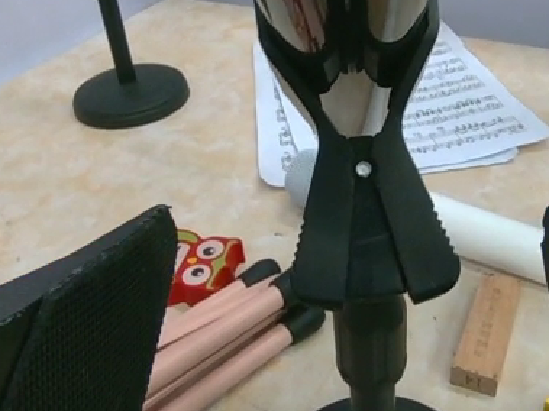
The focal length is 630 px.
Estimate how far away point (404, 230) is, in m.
0.141
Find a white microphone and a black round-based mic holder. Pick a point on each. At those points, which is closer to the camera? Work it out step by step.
White microphone: pixel (496, 240), depth ≈ 39.1 cm
Black round-based mic holder: pixel (112, 104), depth ≈ 58.3 cm
Depths: 39.1 < 58.3
Closer: white microphone
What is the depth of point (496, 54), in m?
0.680
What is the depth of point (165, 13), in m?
0.818
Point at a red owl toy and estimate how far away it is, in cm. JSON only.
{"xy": [210, 256], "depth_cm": 40.1}
